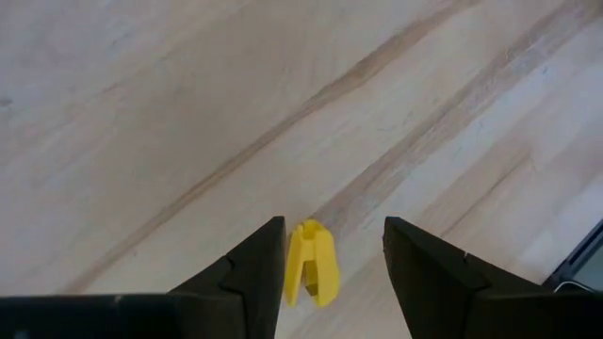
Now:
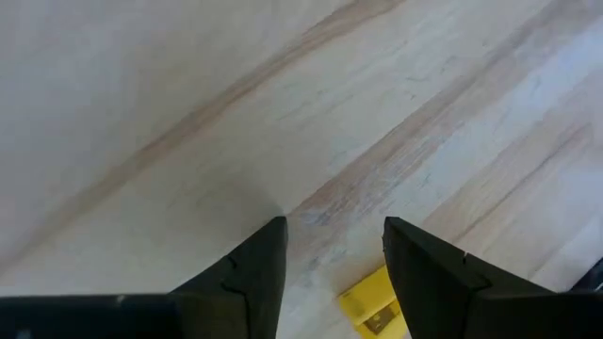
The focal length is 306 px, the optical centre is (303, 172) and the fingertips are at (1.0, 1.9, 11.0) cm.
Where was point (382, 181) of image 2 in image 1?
[364, 204]
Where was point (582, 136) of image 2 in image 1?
[527, 163]
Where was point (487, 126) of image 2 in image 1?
[445, 159]
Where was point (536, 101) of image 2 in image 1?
[482, 138]
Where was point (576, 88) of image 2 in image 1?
[514, 127]
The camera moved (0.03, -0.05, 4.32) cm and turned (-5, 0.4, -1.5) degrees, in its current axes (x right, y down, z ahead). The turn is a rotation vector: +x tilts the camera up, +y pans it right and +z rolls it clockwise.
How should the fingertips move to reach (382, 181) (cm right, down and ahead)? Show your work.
Match in image 1: (364, 204)
Lens distortion: small
With the camera's turn undone = (364, 204) rotated by (5, -0.4, 1.5) degrees = (361, 179)
Parallax in x = 361 − 382 = -21 px
Pixels from centre = 361 − 303 = 58 px
Depth = (focal length × move right − pixels from centre × move ahead) / parallax = (306 × 0.03 − 58 × 4.32) / (-21) = (9.18 − 250.56) / (-21) = -241.38 / (-21) = 11.5 cm
Right of the camera = (x − centre x) × depth / focal length = (382 − 303) × 11.5 / 306 = 3.0 cm
Down from the camera = (y − centre y) × depth / focal length = (181 − 172) × 11.5 / 306 = 0.3 cm
From the fingertips = (right, down, depth) − fingertips = (3.0, 0.3, 11.5) − (1.0, 1.9, 11.0) = (2.0, -1.6, 0.5) cm
Would closing now pinch that exact spot? maybe
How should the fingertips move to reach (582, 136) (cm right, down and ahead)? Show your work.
Match in image 1: (527, 163)
Lens distortion: small
With the camera's turn undone = (527, 163) rotated by (5, -0.4, 1.5) degrees = (525, 142)
Parallax in x = 525 − 582 = -57 px
Pixels from centre = 525 − 303 = 222 px
Depth = (focal length × move right − pixels from centre × move ahead) / parallax = (306 × 0.03 − 222 × 4.32) / (-57) = (9.18 − 959.04) / (-57) = -949.86 / (-57) = 16.7 cm
Right of the camera ≈ 15.4 cm
Down from the camera ≈ -2.0 cm
From the fingertips = (right, down, depth) − fingertips = (15.4, -2.0, 16.7) − (1.0, 1.9, 11.0) = (14.4, -3.9, 5.7) cm
Would closing now pinch that exact spot? no
